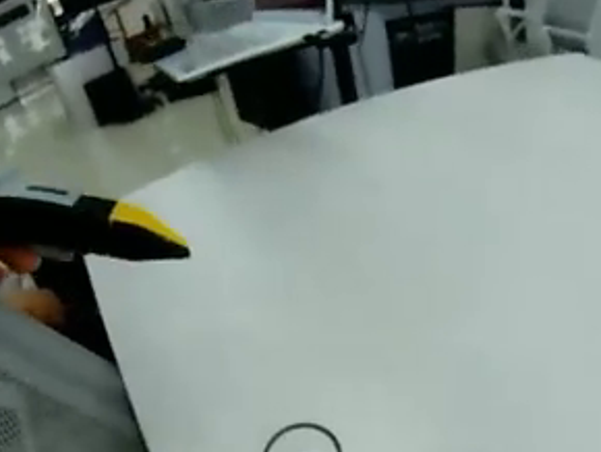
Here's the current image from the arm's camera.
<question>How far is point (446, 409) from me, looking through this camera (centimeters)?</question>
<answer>About 22.6 centimeters.</answer>
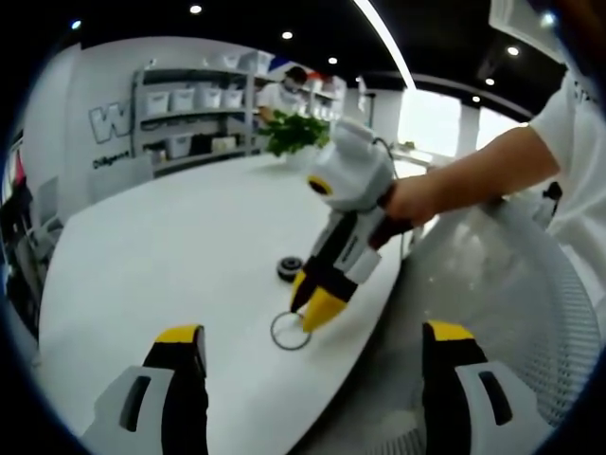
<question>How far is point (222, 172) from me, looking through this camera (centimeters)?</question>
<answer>About 90.1 centimeters.</answer>
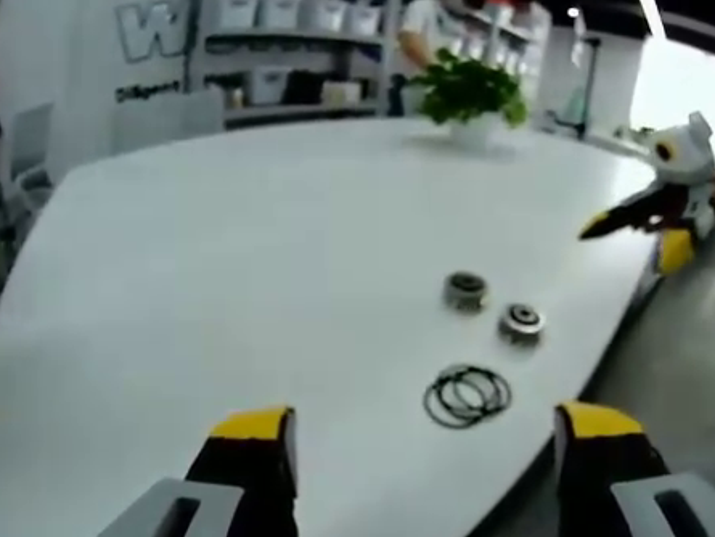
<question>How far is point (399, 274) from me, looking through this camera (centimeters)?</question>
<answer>About 36.1 centimeters.</answer>
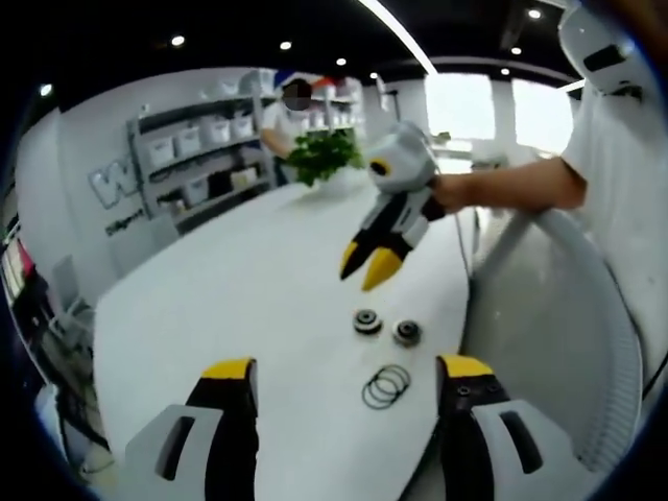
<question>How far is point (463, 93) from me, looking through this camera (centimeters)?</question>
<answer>About 336.7 centimeters.</answer>
